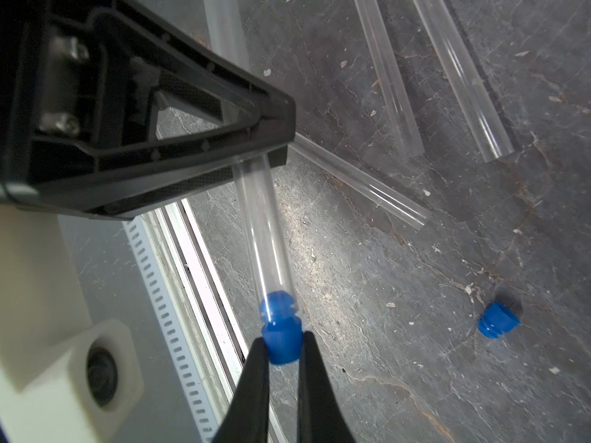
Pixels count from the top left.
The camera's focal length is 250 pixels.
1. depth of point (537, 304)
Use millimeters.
Depth: 177 millimeters.
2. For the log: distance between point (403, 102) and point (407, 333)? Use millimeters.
roughly 169 millimeters
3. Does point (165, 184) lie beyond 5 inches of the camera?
no
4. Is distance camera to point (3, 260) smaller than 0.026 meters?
no
